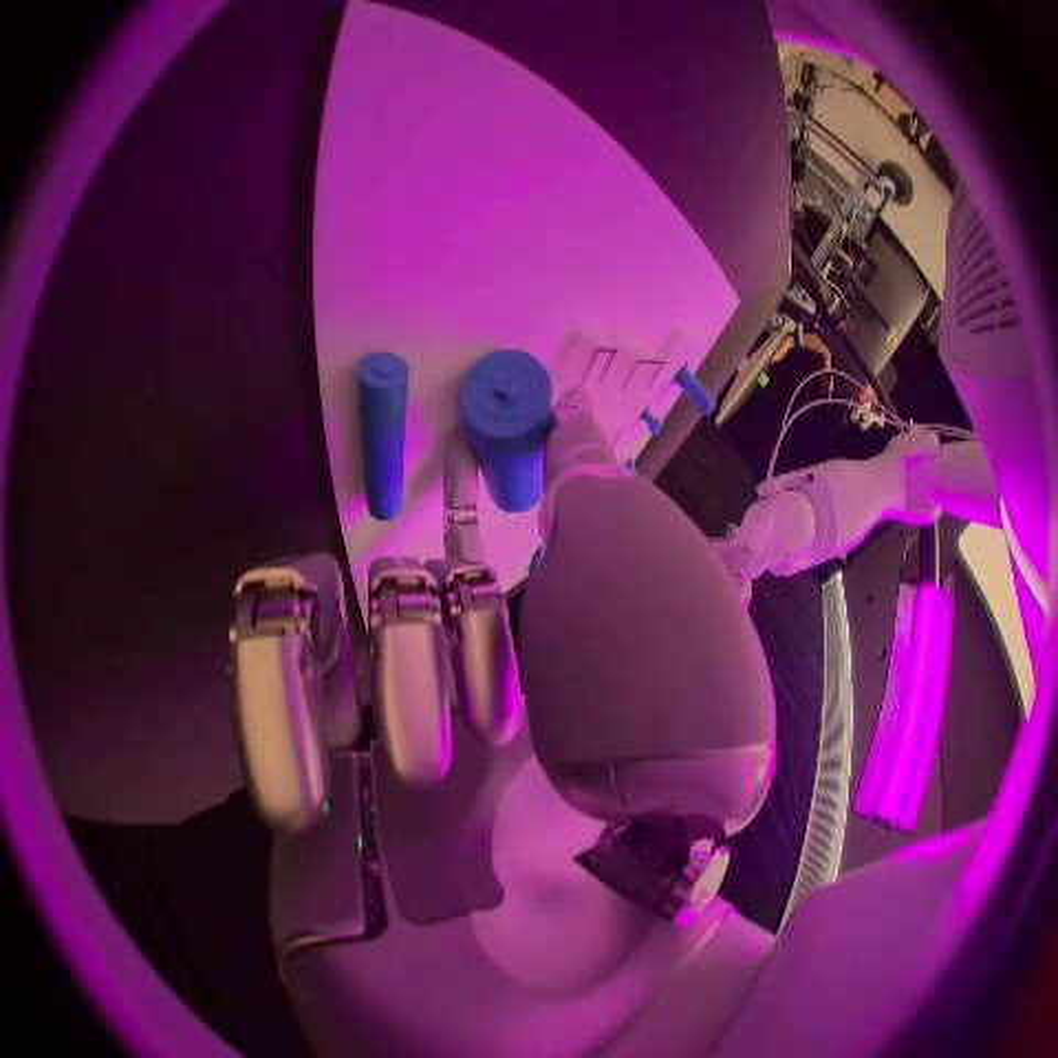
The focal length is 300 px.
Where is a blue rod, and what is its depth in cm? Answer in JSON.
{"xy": [380, 433], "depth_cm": 7.9}
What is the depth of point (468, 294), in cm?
8.2
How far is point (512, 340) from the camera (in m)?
0.108
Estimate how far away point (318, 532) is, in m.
0.108
